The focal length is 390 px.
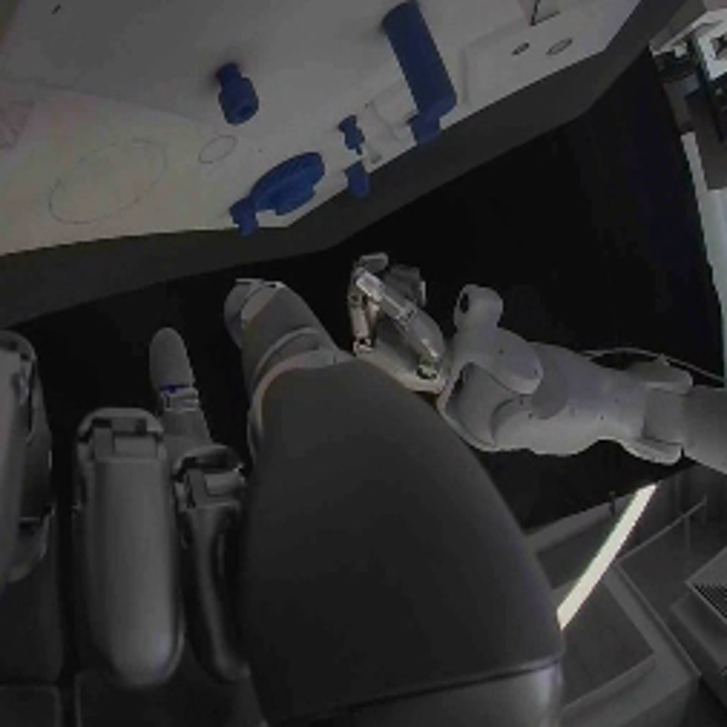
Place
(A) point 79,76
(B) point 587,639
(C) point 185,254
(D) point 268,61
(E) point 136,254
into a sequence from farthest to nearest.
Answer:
(B) point 587,639, (C) point 185,254, (E) point 136,254, (D) point 268,61, (A) point 79,76

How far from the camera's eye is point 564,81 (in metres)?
0.391

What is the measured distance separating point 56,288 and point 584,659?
2.868 meters

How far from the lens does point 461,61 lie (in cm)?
23.1

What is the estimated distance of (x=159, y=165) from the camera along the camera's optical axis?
0.555 feet

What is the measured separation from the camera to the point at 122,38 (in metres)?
0.075

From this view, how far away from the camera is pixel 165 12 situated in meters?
0.077

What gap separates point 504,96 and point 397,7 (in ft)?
0.880

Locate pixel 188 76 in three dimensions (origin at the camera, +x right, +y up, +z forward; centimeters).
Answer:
(-5.4, 7.8, 10.6)

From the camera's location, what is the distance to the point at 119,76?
0.280 ft

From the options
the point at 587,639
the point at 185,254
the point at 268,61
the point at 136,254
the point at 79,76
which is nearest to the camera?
the point at 79,76

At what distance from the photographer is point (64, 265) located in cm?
19.9

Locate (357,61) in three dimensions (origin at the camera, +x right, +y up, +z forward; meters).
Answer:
(0.002, 0.108, 0.156)

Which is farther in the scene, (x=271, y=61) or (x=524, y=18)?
(x=524, y=18)

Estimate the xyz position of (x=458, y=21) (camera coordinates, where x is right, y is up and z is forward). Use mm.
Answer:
(59, 148, 183)

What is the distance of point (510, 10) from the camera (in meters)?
0.189

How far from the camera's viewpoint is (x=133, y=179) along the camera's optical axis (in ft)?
0.540

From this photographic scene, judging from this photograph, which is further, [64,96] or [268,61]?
[268,61]

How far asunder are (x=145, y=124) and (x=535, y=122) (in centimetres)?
59.4

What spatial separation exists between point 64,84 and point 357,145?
0.205 m

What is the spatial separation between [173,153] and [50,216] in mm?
68

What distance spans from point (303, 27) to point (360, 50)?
3.9 centimetres

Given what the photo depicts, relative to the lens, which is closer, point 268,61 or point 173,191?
point 268,61
